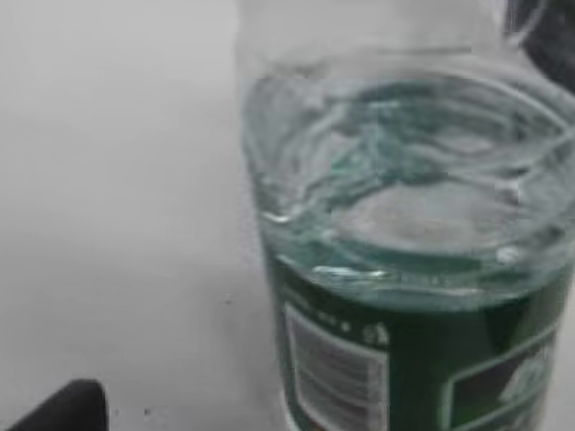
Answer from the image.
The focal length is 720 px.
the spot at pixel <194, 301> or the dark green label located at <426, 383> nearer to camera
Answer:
the dark green label located at <426, 383>
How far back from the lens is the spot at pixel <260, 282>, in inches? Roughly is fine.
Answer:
around 9 in
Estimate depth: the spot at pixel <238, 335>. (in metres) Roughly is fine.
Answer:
around 0.20 m
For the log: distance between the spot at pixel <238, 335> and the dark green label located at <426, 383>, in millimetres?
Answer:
around 98 mm
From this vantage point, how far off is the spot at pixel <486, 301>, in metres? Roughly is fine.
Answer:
around 0.10 m
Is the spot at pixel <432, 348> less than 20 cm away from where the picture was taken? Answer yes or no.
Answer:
yes
